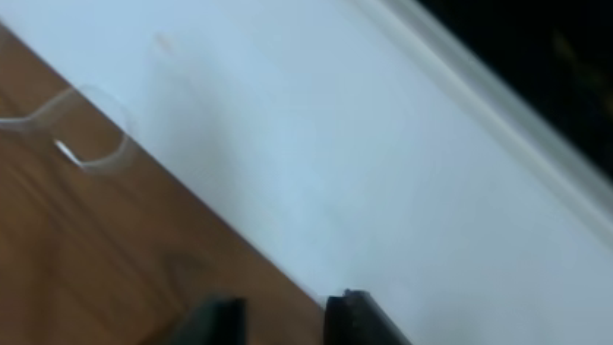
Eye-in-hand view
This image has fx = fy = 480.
The depth of the point at (464, 316) is 597 millimeters.
The point at (280, 246) sits 649 millimeters from the camera.
The point at (362, 278) appears at a camera distance of 626 millimeters.
Comparing how far the point at (297, 285) and the point at (25, 298) are from the camera, the nearer is the point at (25, 298).
In camera coordinates, the point at (250, 167) has a depth of 588 millimeters.
